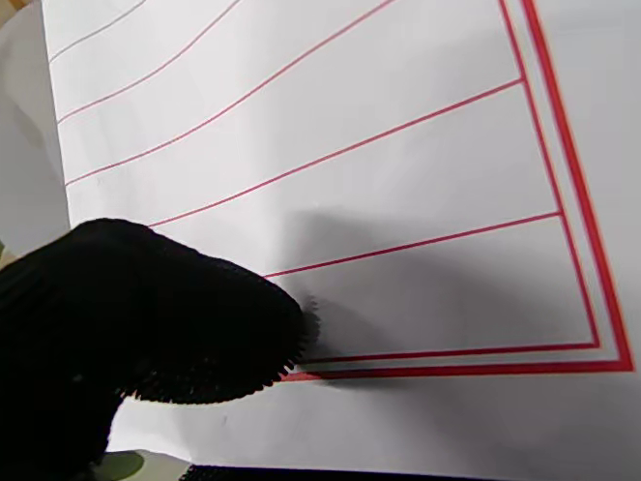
please estimate depth for the point at (17, 63)
Answer: 47.2 cm
What distance is there between the point at (31, 157) and the point at (17, 63)?
Answer: 8.6 cm
how far away is the point at (44, 217) from the point at (56, 207)
Answer: 1.3 cm
The point at (56, 207) closer than 20 cm to the lens? Return a boolean.
Answer: False
Distance of the point at (31, 157) from the lens?
Answer: 47.1 cm
Let me know the depth of the point at (44, 217).
Answer: 47.1 cm
